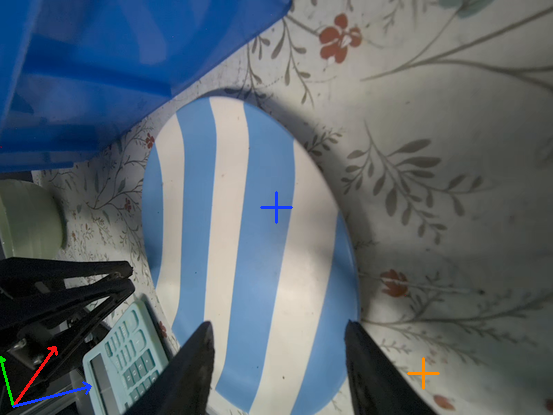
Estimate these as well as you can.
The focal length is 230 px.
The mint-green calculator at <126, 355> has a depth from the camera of 27.1 cm.
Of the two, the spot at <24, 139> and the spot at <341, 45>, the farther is the spot at <24, 139>.
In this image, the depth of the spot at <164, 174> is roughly 19.2 cm.
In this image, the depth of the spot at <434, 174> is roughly 8.8 cm.
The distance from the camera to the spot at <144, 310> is 26.1 cm.
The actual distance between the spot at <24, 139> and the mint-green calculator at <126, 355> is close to 22.6 cm.
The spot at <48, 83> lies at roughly 11.7 cm from the camera.
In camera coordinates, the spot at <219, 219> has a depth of 16.2 cm.
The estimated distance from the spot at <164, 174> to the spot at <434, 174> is 18.5 cm.
